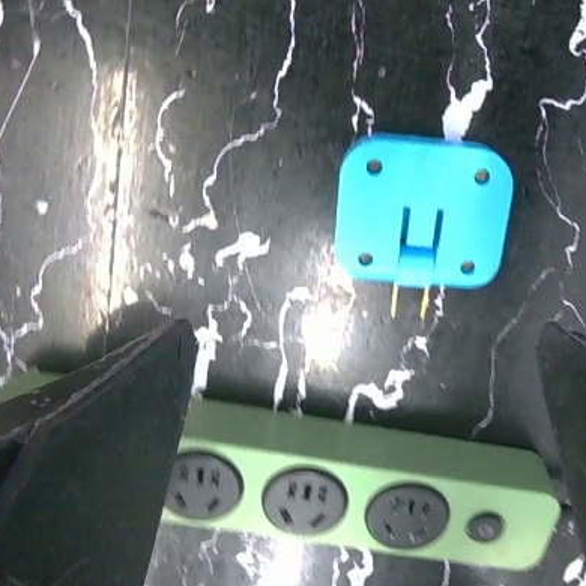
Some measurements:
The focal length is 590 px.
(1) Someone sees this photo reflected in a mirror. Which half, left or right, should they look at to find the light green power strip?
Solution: left
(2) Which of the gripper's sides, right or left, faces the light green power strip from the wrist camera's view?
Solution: right
